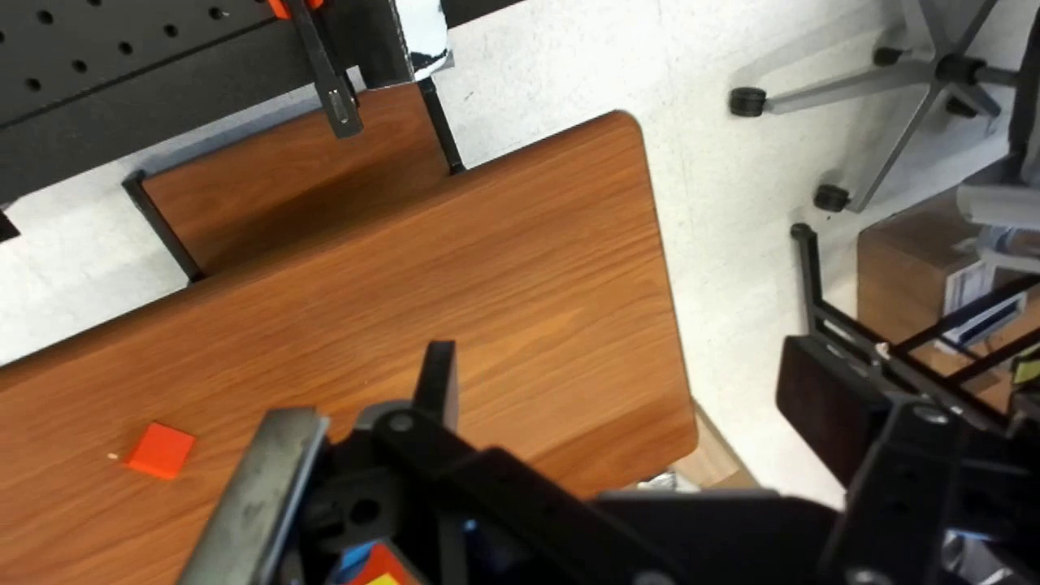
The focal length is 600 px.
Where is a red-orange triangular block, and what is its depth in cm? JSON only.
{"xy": [162, 449], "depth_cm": 37.8}
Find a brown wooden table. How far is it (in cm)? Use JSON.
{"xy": [529, 268], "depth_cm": 41.2}
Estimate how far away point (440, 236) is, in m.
0.379
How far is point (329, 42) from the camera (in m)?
0.332
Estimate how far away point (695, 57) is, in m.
1.129
